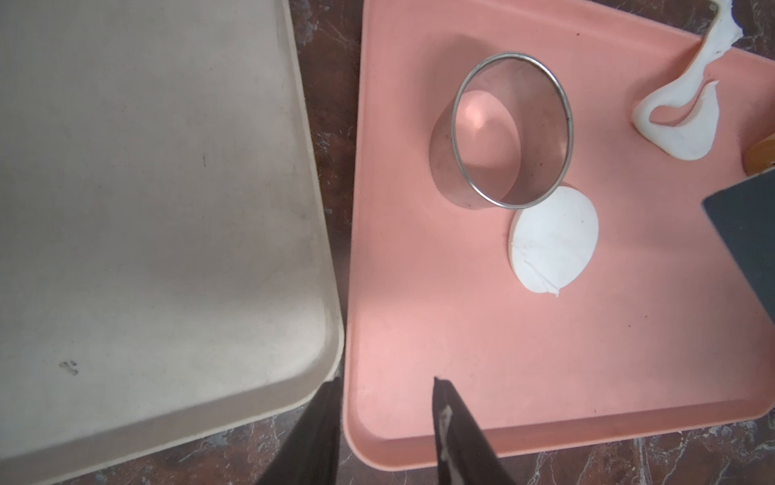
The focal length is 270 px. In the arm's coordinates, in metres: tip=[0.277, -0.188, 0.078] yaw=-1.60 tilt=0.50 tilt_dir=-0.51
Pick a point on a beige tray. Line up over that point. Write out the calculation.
Beige tray: at (170, 319)
Going straight down, the gripper lands at: (359, 331)
Gap right in the picture ≈ -0.095 m
Gap up in the picture ≈ 0.013 m
Picture right, in the arm's axes = (cos(yaw), sin(yaw)) = (cos(-1.60), sin(-1.60)) = (-0.029, -1.000)
Picture up, in the arm's axes = (-sin(yaw), cos(yaw)) = (1.000, -0.029)
Move = gap right · picture right + gap up · picture up = -0.095 · (-0.029, -1.000) + 0.013 · (1.000, -0.029) = (0.016, 0.095) m
New position = tip + move = (0.277, -0.188) + (0.016, 0.095) = (0.293, -0.093) m
Length of the move = √(0.016² + 0.095²) = 0.096 m
Lined up to begin with (within 0.02 m)? 0.096 ≥ 0.02, so no
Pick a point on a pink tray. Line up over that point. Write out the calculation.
Pink tray: at (647, 354)
Going straight down, the gripper lands at: (359, 331)
Gap right in the picture ≈ 0.224 m
Gap up in the picture ≈ -0.037 m
Picture right, in the arm's axes = (cos(yaw), sin(yaw)) = (cos(-1.60), sin(-1.60)) = (-0.029, -1.000)
Picture up, in the arm's axes = (-sin(yaw), cos(yaw)) = (1.000, -0.029)
Move = gap right · picture right + gap up · picture up = 0.224 · (-0.029, -1.000) + (-0.037) · (1.000, -0.029) = (-0.043, -0.223) m
New position = tip + move = (0.277, -0.188) + (-0.043, -0.223) = (0.234, -0.411) m
Length of the move = √((-0.043)² + (-0.223)²) = 0.227 m
Lined up to begin with (within 0.02 m)? 0.227 ≥ 0.02, so no
